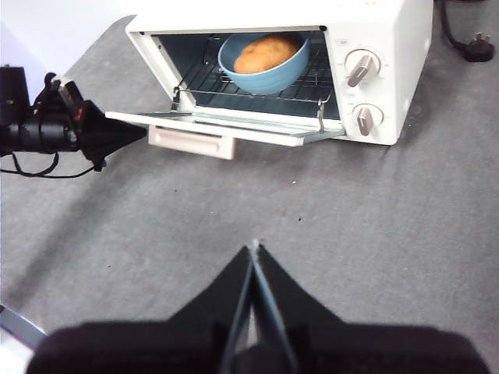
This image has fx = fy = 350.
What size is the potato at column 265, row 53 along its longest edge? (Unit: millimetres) Around 86 millimetres, longest side.
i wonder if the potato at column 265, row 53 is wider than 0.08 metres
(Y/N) N
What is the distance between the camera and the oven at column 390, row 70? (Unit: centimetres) The camera is 36.4 centimetres from the oven at column 390, row 70.
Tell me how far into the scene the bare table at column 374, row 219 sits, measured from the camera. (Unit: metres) 0.434 metres, roughly.
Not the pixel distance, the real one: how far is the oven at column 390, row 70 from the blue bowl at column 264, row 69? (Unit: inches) I get 5.8 inches.
